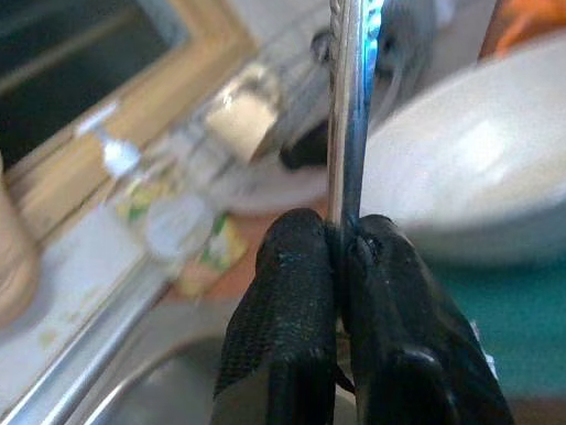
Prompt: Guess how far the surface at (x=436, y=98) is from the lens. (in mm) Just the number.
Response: 287

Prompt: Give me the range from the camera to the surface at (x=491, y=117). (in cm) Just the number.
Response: 27.3

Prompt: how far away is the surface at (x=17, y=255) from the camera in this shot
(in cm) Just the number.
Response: 40.7

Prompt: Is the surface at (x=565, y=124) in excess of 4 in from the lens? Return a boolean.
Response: True

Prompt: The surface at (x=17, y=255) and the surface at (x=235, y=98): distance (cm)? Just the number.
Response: 27.0

